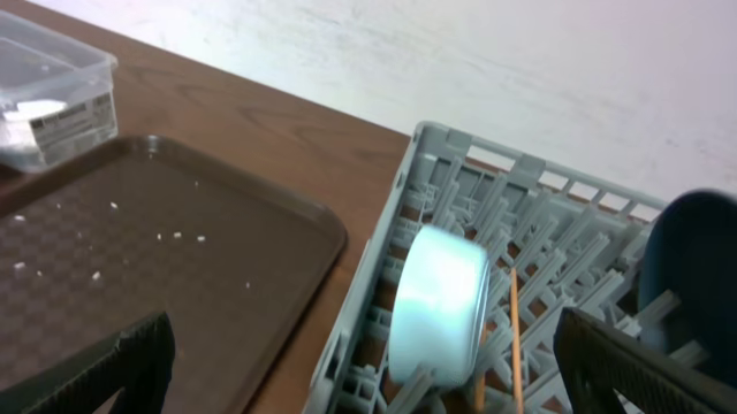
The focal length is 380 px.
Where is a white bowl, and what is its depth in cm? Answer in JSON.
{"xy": [439, 312], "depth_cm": 22.6}
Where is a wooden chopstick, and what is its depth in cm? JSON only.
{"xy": [513, 293], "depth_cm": 38.6}
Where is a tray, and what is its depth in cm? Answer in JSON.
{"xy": [146, 230], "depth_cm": 36.4}
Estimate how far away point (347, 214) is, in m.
0.454
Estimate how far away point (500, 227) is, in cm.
48.0
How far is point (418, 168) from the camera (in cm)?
49.3
